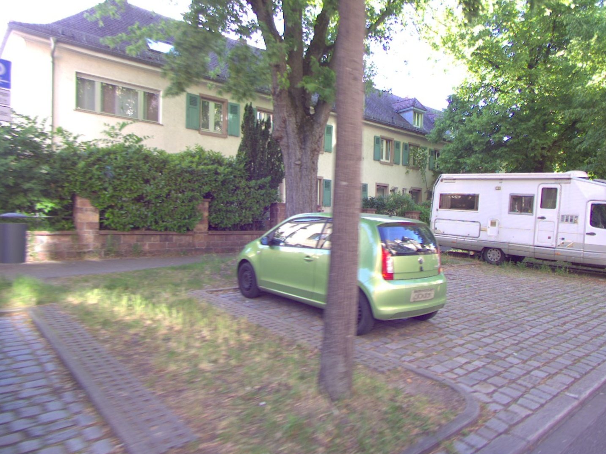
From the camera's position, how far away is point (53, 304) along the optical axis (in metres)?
5.69

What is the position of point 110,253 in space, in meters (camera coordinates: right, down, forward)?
(-5.05, 0.67, 10.96)

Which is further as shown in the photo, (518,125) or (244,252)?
(518,125)

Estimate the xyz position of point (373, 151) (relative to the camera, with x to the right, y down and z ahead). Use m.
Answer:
(4.03, -4.17, 24.13)

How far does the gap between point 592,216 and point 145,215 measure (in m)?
12.4

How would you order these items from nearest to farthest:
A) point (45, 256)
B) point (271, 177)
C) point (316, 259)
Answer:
point (316, 259) → point (45, 256) → point (271, 177)

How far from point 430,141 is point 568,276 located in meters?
18.1

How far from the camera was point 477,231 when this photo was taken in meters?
14.0

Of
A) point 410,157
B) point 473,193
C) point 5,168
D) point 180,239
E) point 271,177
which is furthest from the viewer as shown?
point 410,157

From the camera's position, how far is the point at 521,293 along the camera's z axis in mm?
8468

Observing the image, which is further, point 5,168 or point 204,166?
point 204,166

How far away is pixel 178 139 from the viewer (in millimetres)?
16448

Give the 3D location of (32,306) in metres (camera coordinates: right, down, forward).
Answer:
(-3.57, 1.01, 5.51)

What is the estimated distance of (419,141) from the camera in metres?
27.0

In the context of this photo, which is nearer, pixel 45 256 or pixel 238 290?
pixel 238 290

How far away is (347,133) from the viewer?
2.90 meters

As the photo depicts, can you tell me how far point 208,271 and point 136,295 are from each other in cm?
230

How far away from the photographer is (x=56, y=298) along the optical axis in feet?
19.6

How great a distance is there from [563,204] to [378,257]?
980 centimetres

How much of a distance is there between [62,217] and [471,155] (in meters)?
18.8

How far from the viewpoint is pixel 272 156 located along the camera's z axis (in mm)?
14180

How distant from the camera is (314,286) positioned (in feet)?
18.7

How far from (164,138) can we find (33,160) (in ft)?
20.1
